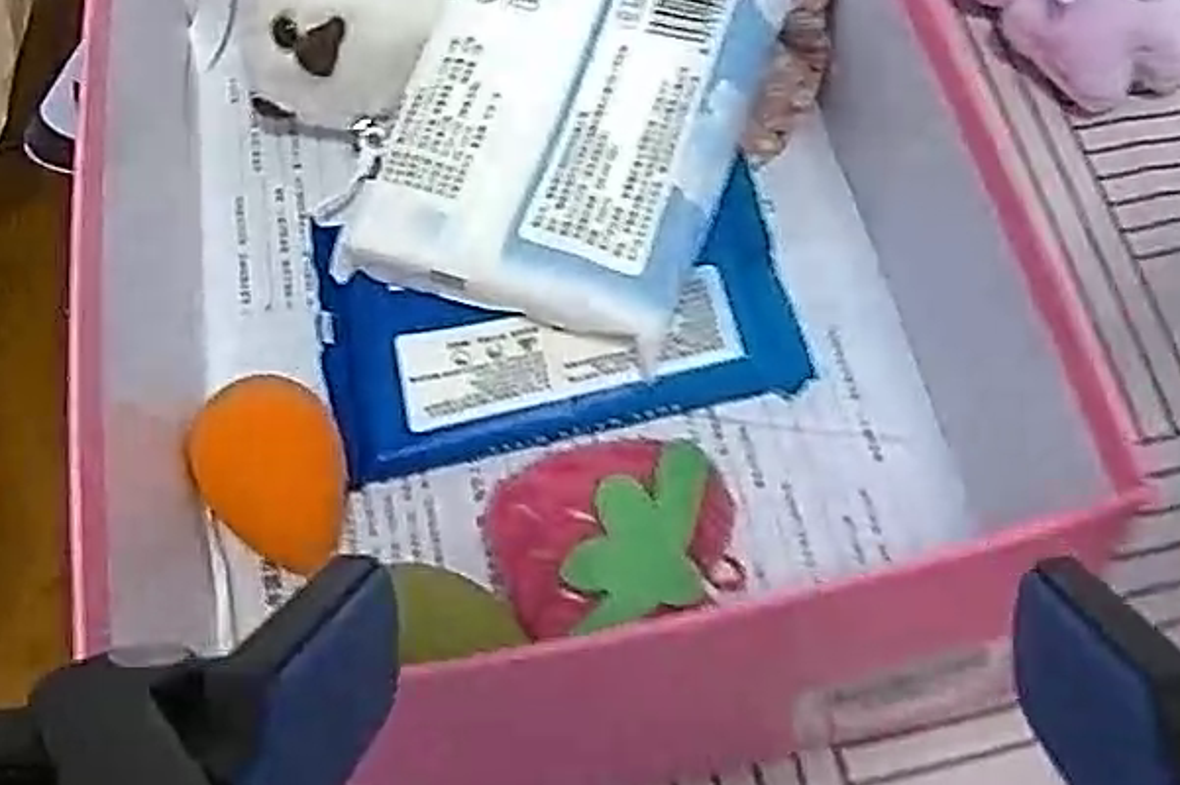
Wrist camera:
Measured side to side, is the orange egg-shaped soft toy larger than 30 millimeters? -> Yep
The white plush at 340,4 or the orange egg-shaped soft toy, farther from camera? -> The white plush, I'd say.
